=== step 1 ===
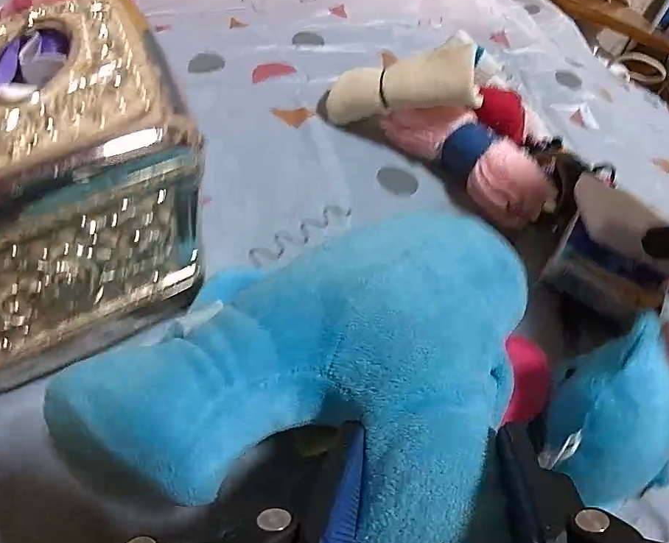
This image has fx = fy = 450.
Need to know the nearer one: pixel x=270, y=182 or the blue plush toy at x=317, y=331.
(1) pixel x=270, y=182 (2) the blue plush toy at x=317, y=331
2
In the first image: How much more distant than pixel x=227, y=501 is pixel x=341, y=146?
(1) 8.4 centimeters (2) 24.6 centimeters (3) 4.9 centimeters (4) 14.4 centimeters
4
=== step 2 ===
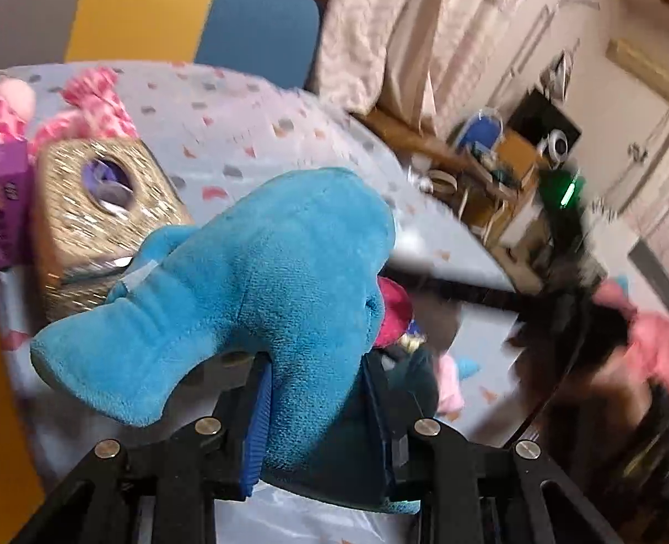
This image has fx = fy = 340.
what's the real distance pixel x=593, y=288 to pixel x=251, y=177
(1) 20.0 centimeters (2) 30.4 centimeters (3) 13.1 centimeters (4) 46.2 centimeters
4
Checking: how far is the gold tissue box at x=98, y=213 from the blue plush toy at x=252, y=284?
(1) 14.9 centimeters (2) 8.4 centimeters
1
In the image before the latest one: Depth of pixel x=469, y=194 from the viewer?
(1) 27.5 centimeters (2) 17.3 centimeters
1
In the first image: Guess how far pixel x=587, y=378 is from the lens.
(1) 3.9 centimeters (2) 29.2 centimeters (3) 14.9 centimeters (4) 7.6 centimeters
3
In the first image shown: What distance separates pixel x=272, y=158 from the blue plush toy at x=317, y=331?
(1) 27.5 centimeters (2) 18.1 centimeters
2
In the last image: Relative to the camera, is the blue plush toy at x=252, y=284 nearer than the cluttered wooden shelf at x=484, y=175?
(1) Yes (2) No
1
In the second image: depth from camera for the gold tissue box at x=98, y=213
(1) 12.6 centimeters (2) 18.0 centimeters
2
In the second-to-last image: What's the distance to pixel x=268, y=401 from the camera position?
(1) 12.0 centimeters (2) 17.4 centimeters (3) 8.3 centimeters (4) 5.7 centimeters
1
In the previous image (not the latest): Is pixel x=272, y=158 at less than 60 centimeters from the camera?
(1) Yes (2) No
1
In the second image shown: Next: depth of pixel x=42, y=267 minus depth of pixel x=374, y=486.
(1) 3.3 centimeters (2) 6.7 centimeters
2
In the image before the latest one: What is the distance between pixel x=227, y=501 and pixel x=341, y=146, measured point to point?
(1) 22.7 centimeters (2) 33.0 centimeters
1
